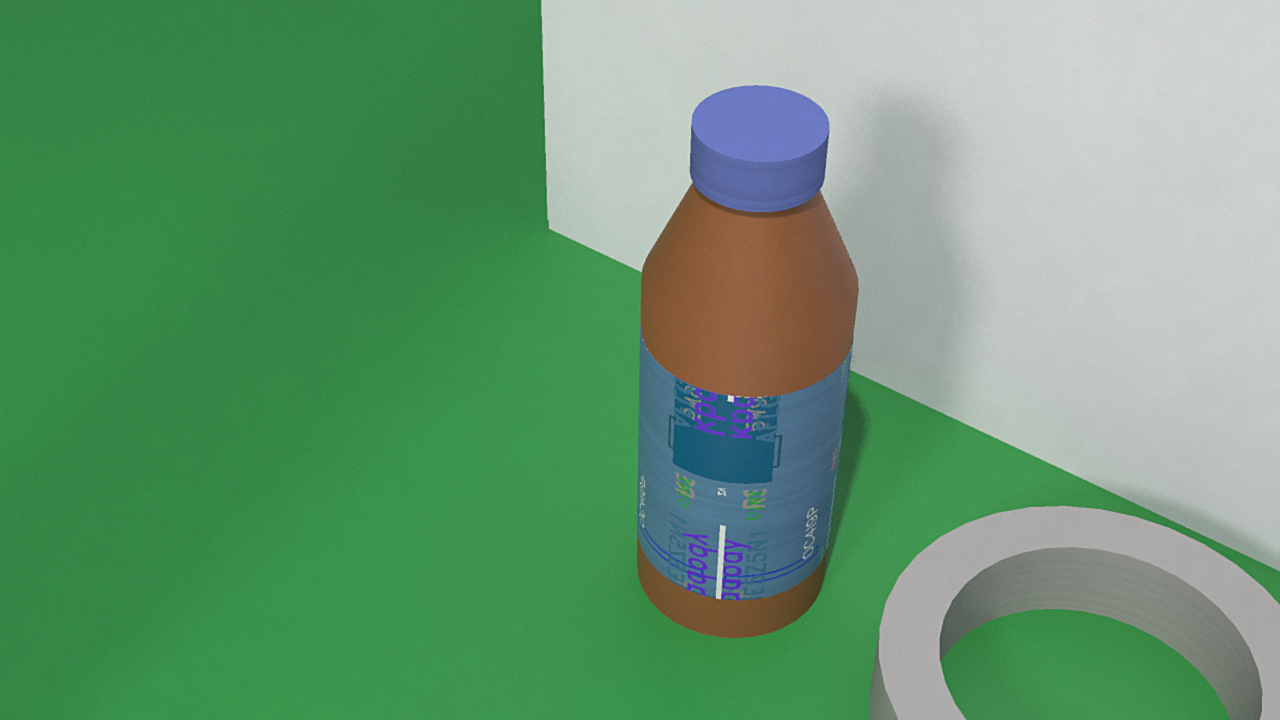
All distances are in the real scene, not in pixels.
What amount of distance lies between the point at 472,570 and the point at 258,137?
225 millimetres

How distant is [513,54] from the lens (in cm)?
66.6

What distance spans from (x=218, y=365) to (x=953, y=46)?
24.0 cm

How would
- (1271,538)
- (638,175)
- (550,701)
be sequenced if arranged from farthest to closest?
1. (638,175)
2. (1271,538)
3. (550,701)

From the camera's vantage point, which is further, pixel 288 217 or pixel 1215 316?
pixel 288 217

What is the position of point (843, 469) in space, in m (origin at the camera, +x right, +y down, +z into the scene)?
(0.058, 0.031, 0.499)

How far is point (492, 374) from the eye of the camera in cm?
52.8

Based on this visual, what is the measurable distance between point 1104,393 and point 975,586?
0.239 feet

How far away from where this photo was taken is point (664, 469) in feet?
1.39

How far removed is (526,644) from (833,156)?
0.16 meters

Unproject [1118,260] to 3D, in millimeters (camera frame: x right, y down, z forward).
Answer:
(124, -26, 449)

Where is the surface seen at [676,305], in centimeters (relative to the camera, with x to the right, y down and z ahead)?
(0.8, -1.2, 39.1)

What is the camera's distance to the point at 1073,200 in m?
0.45

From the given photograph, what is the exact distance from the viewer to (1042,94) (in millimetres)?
435

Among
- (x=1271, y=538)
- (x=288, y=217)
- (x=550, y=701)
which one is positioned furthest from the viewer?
(x=288, y=217)

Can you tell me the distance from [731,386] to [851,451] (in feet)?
0.39

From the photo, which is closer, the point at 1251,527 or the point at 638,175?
the point at 1251,527

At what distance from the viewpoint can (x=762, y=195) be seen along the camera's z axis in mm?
371

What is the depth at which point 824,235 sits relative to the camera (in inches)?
15.25

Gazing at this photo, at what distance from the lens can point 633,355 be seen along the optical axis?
0.54 meters

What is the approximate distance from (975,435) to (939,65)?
117 mm

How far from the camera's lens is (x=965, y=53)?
44.3 cm
